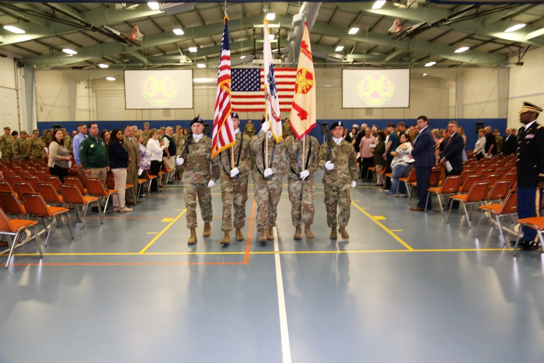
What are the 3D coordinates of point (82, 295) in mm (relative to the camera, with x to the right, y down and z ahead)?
(-1946, 1167, 4020)

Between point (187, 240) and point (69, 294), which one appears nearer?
point (69, 294)

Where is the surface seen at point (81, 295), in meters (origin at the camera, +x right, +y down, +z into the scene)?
(-1.95, 1.17, 4.02)

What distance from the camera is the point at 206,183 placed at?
5.83m

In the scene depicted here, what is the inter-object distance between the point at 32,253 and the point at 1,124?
15540 mm

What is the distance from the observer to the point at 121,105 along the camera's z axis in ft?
83.7

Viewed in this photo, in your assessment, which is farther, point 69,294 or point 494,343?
point 69,294

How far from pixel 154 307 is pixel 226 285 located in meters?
0.80

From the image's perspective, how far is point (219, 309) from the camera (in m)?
3.66

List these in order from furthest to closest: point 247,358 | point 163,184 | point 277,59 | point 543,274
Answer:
point 277,59 > point 163,184 > point 543,274 > point 247,358

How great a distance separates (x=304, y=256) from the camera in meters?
5.26

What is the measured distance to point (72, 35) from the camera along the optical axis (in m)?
17.6

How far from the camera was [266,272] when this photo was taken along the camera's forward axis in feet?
15.2

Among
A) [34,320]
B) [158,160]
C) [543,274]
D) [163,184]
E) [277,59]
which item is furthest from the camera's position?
[277,59]

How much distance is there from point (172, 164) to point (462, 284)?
402 inches

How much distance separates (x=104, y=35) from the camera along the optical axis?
17.3 m

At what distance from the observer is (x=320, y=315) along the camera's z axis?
11.6 ft

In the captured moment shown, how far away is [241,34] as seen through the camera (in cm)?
2220

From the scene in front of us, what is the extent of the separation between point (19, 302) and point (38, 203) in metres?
2.09

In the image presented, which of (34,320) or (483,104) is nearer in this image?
(34,320)

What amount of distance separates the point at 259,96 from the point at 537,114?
614 inches

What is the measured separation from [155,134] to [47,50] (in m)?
13.4

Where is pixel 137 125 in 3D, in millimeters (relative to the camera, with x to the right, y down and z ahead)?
(-7998, -3342, 23359)
